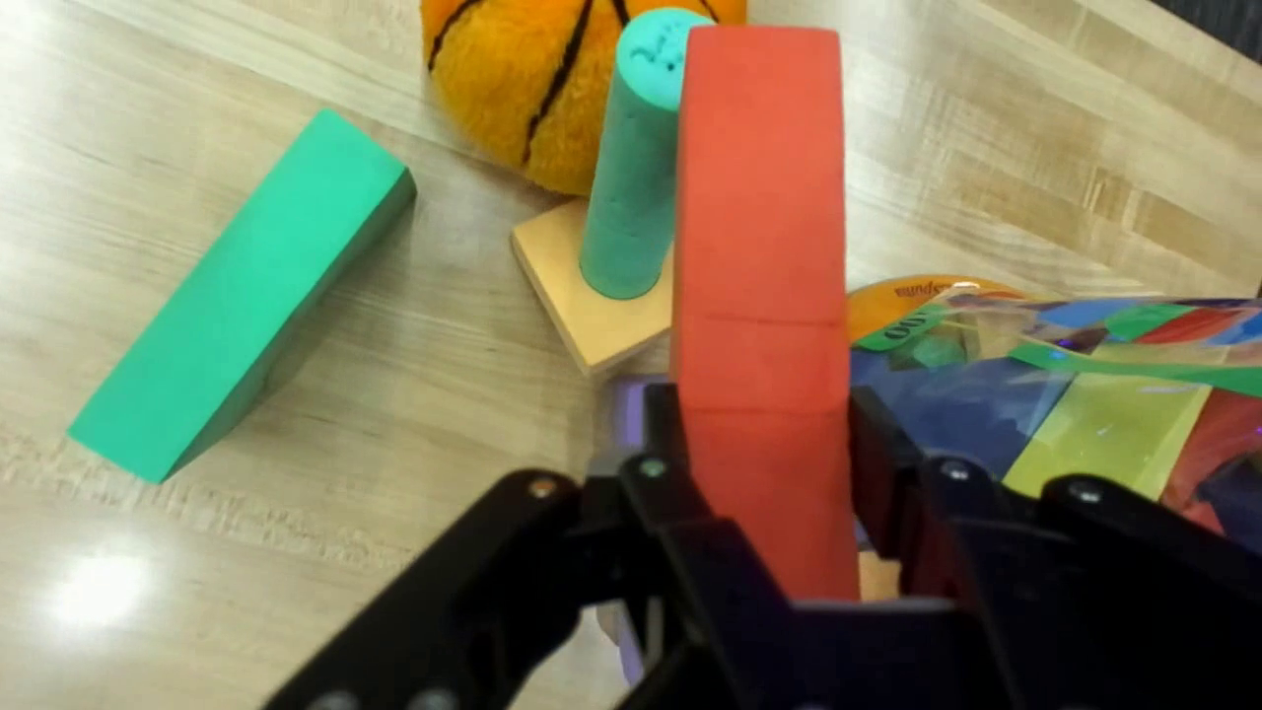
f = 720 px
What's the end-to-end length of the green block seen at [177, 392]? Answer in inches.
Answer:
6.0 inches end to end.
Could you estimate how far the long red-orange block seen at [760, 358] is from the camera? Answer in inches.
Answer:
Approximately 6.3 inches.
